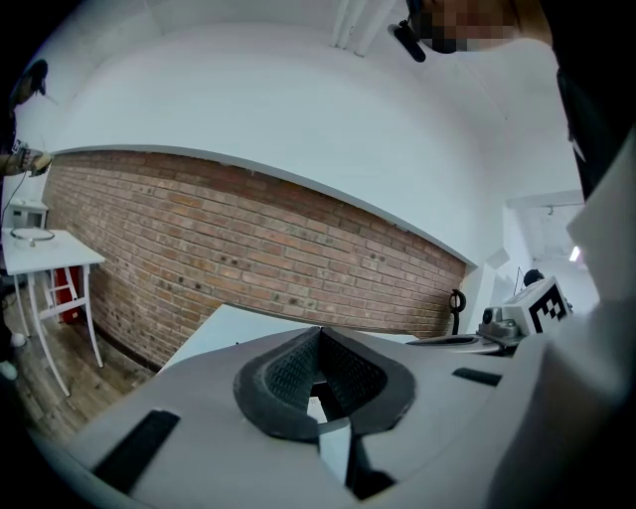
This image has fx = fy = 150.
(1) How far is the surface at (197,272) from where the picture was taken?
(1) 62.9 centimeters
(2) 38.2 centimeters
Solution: 1
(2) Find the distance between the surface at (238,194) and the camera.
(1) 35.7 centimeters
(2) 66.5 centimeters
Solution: 2
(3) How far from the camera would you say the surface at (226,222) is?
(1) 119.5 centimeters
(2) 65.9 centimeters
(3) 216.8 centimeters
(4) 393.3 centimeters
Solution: 2
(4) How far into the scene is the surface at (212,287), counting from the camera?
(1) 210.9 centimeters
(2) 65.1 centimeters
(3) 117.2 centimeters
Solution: 2
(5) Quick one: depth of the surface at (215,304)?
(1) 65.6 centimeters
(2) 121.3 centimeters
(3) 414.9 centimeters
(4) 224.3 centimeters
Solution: 1
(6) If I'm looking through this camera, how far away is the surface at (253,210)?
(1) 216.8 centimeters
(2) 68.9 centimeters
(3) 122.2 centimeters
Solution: 2
